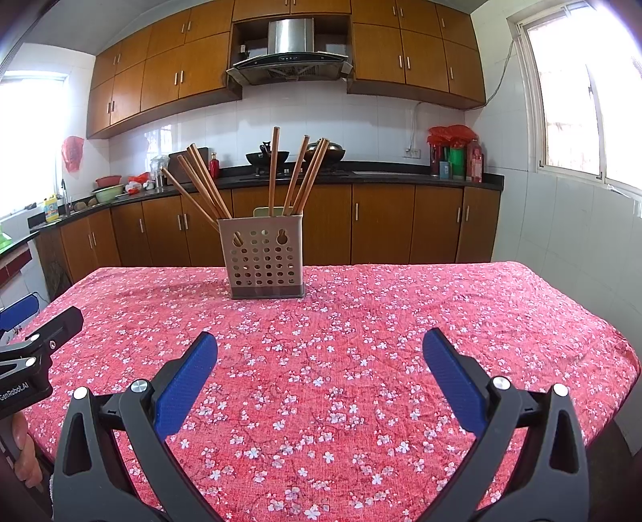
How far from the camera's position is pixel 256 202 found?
1.495m

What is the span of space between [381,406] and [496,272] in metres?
0.478

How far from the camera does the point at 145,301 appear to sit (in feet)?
1.258

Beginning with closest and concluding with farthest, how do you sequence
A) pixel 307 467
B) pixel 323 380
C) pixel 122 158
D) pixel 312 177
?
pixel 307 467, pixel 323 380, pixel 312 177, pixel 122 158

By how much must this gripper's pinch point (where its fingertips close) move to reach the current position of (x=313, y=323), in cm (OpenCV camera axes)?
(-1.2, 5.3, 22.0)

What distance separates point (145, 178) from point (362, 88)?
2.103 m

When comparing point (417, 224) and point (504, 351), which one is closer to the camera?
point (504, 351)

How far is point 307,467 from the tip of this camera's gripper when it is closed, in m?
0.137

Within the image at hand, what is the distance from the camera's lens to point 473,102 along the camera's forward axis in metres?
1.441

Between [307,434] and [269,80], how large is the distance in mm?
2197

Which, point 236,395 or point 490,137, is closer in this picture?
point 236,395

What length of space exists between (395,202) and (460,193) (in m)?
0.493

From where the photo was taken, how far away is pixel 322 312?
37.9 centimetres

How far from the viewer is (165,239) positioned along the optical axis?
1566 millimetres

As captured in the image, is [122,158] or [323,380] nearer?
[323,380]

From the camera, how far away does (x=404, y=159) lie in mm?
1938

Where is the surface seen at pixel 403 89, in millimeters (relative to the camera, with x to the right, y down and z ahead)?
(638, -1318, 1496)

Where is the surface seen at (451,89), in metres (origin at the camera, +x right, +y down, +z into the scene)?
(1.011, -1.324, 1.368)

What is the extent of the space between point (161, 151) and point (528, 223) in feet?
10.165

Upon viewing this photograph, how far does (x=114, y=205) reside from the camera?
144.8cm

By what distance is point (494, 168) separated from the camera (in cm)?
151.5

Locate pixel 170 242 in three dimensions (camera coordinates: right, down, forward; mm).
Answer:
(-1096, -134, 1574)

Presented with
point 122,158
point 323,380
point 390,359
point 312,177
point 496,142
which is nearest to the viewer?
point 323,380

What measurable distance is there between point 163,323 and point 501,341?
51.4 cm

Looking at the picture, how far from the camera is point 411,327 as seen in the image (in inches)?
13.02

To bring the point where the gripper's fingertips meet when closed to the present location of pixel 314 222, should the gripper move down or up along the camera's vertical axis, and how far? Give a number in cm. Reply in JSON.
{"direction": "up", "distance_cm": 28.2}

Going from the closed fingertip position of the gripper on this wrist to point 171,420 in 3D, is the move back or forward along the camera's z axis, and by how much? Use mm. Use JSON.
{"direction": "back", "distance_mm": 69}
